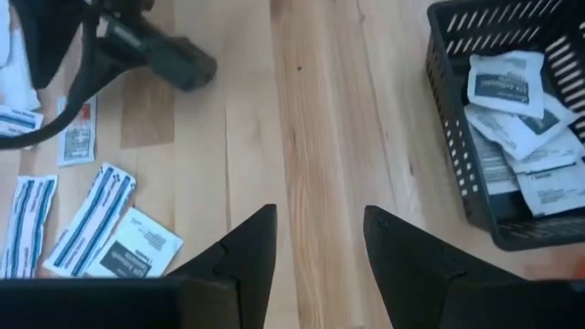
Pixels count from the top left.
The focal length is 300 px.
Which way and how far, horizontally and vertically, to line the fingers up with the black basket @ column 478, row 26? -> 11.7 cm to the right; 7.3 cm up
In order to align with the square white packet @ column 561, row 151, should the arm translate left or right? -> right
After a 30 cm push forward along its pointing axis, is the end effector still shy of the black basket? Reply YES or NO. -> NO
Based on this wrist cam shot, is the small white packet @ column 551, row 187 left of where the TCP is now? Reply YES or NO. -> NO
If we only count the gripper's forward direction, how far is the small white packet @ column 551, row 187 from the fingertips? -> approx. 8.3 cm
What's the along-axis gap between the gripper tips and the square white packet @ column 561, row 151? -> approx. 9.4 cm
